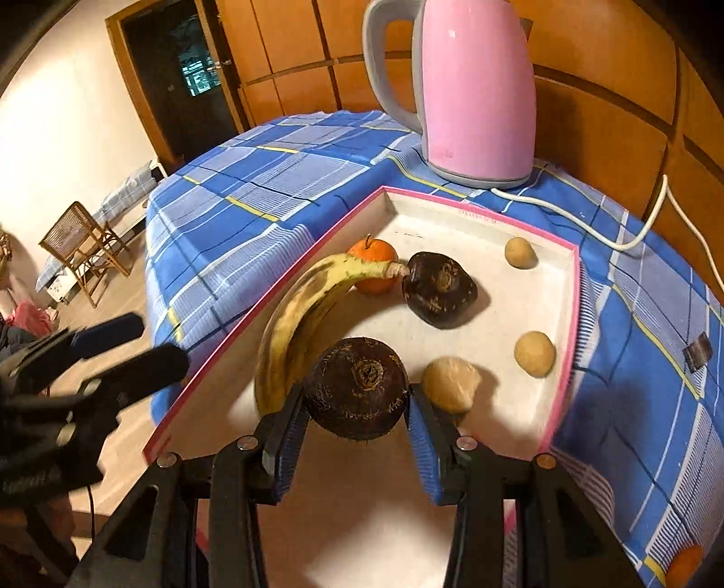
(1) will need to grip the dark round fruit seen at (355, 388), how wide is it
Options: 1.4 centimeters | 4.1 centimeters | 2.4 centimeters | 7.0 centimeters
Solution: 4.1 centimeters
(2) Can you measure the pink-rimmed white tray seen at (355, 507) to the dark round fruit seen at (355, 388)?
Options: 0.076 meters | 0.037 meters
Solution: 0.076 meters
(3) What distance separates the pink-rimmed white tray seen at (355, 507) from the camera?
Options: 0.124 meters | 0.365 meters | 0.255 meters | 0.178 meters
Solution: 0.124 meters
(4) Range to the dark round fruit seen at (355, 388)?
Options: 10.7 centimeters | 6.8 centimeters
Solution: 10.7 centimeters
